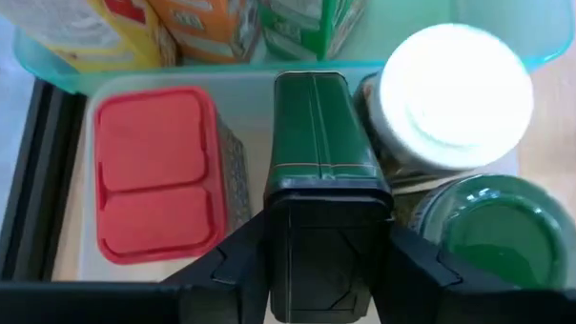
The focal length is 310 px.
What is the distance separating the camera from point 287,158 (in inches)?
3.11

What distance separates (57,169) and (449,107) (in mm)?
214

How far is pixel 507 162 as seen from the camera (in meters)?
0.194

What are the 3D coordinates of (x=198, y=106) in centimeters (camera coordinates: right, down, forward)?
(-3.4, -2.1, 11.6)

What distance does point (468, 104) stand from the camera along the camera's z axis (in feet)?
0.291

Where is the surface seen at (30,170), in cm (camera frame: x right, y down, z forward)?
(-15.5, 0.5, 18.3)

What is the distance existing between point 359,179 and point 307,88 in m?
0.044

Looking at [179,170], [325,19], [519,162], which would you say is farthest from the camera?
[519,162]

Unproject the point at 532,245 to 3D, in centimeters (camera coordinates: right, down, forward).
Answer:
(6.7, 2.3, 8.3)

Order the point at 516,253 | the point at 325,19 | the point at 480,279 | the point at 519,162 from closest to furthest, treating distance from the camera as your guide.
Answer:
the point at 480,279
the point at 516,253
the point at 325,19
the point at 519,162

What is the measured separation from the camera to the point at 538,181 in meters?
0.193

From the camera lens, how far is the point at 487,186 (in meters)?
0.085

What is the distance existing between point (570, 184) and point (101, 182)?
10.22 inches

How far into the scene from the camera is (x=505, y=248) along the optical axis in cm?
8.3

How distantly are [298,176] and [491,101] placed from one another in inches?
2.45

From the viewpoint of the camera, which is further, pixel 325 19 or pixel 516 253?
pixel 325 19

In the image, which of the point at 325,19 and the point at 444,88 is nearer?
the point at 444,88

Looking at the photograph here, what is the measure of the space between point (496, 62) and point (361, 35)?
0.133m

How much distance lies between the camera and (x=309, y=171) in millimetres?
76

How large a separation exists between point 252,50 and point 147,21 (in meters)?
0.067

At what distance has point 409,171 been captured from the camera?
9.9 centimetres

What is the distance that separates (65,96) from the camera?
0.631ft
